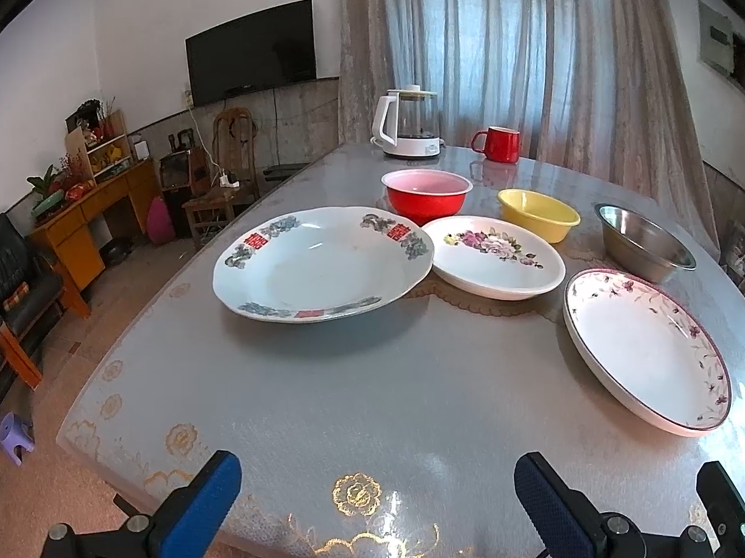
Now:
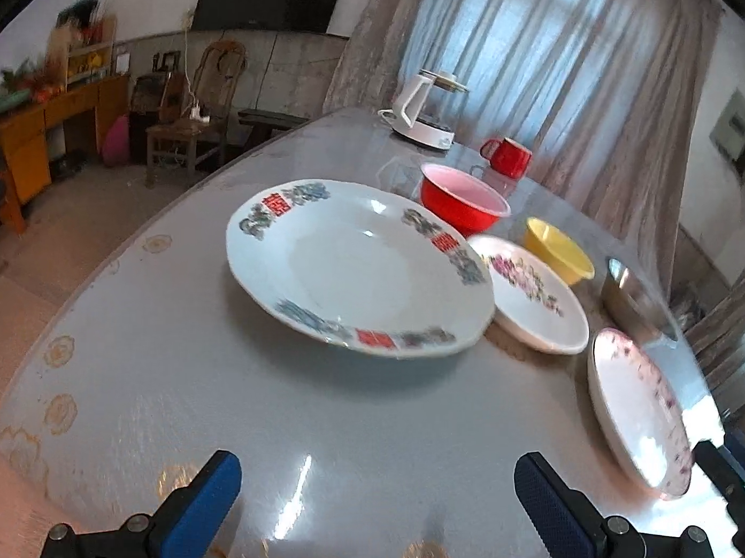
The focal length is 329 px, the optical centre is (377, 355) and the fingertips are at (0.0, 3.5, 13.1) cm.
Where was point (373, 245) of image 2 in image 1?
[338, 251]
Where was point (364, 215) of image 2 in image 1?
[330, 230]
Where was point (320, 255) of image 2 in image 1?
[293, 270]
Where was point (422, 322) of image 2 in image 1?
[363, 297]
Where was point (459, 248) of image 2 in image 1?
[409, 232]
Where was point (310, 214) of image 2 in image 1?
[285, 242]
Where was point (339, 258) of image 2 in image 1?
[309, 269]
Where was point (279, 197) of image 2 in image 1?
[258, 235]
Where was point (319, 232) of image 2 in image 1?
[294, 254]
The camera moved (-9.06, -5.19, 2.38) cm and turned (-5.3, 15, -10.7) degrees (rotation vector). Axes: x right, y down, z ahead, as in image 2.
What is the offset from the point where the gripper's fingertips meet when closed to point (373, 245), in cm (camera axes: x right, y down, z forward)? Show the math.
Same point in image 1: (338, 251)
Lens distortion: small
Corrected for the turn = (338, 251) rotated by (5.3, -15, 10.7) degrees = (269, 194)
Shift in x = 269 − 373 = -104 px
Pixels from centre = 269 − 377 = -108 px
Depth = (focal length × move right − pixels from centre × move ahead) / shift = (329 × (-9.06) − (-108) × 2.38) / (-104) = (-2980.74 − (-257.04)) / (-104) = -2723.7 / (-104) = 26.2 cm
Right of the camera ≈ -0.4 cm
Down from the camera ≈ -9.1 cm
From the fingertips = (right, down, depth) − fingertips = (-0.4, -9.1, 26.2) − (0.0, 3.5, 13.1) = (-0.4, -12.6, 13.1) cm
Between the fingers? no
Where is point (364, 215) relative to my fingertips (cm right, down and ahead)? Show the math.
Same point in image 1: (330, 230)
Lens distortion: small
Corrected for the turn = (330, 230) rotated by (5.3, -15, 10.7) degrees = (264, 168)
Shift in x = 264 − 364 = -100 px
Pixels from centre = 264 − 377 = -113 px
Depth = (focal length × move right − pixels from centre × move ahead) / shift = (329 × (-9.06) − (-113) × 2.38) / (-100) = (-2980.74 − (-268.94)) / (-100) = -2711.8 / (-100) = 27.1 cm
Right of the camera ≈ -1.2 cm
Down from the camera ≈ -12.3 cm
From the fingertips = (right, down, depth) − fingertips = (-1.2, -12.3, 27.1) − (0.0, 3.5, 13.1) = (-1.2, -15.8, 14.0) cm
Between the fingers? no
